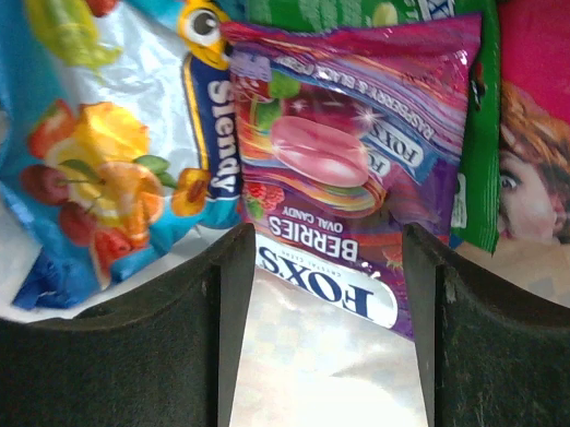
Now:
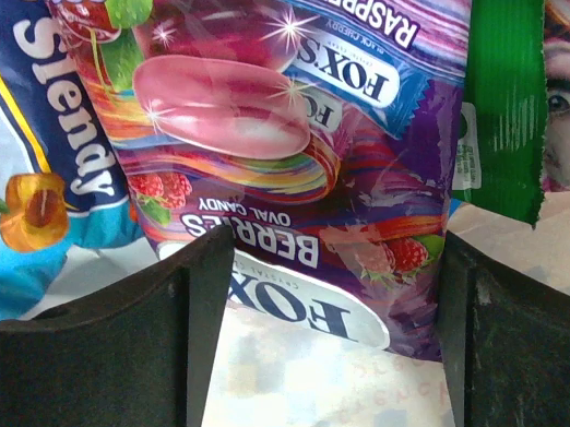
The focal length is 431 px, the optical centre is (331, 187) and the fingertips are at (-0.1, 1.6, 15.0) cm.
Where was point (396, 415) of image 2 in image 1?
[389, 374]
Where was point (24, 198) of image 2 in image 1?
[189, 182]
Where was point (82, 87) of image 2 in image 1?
[234, 123]
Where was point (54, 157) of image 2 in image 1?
[211, 161]
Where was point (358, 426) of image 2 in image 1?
[362, 377]
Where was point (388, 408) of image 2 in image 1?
[384, 369]
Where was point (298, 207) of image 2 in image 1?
[350, 220]
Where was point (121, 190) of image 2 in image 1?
[237, 190]
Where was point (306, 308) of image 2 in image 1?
[342, 292]
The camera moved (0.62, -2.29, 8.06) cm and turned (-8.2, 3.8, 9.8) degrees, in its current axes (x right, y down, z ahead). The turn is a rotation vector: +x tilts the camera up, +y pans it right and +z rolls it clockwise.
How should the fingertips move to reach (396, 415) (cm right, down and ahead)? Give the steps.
Match in image 1: (389, 374)
Lens distortion: small
Without the rotation = (389, 374) rotated by (8.2, -3.8, -9.8) degrees = (382, 294)
Disparity in y = 294 - 415 = -121 px
Pixels from centre = 294 - 187 = 107 px
Depth = (focal length · move down - pixels from centre · move ahead) / disparity = (431 · (-2.29) - 107 · 8.06) / (-121) = (-986.99 - 862.42) / (-121) = -1849.41 / (-121) = 15.3 cm
Right of the camera = (x - centre x) · depth / focal length = (396 - 331) · 15.3 / 431 = 2.3 cm
Down from the camera = (y - centre y) · depth / focal length = (415 - 187) · 15.3 / 431 = 8.1 cm
From the fingertips = (right, down, depth) - fingertips = (2.3, 8.1, 15.3) - (-0.1, 1.6, 15.0) = (2.4, 6.5, 0.3) cm
Between the fingers? no
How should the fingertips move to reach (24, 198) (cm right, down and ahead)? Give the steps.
Match in image 1: (189, 182)
Lens distortion: small
Without the rotation = (189, 182) rotated by (8.2, -3.8, -9.8) degrees = (151, 147)
Disparity in x = 151 - 24 = 127 px
Pixels from centre = 151 - 331 = -180 px
Depth = (focal length · move right - pixels from centre · move ahead) / disparity = (431 · 0.62 - (-180) · 8.06) / 127 = (267.22 - (-1450.8)) / 127 = 1718.02 / 127 = 13.5 cm
Right of the camera ≈ -9.8 cm
Down from the camera ≈ 0.4 cm
From the fingertips = (right, down, depth) - fingertips = (-9.8, 0.4, 13.5) - (-0.1, 1.6, 15.0) = (-9.7, -1.2, -1.5) cm
Between the fingers? no
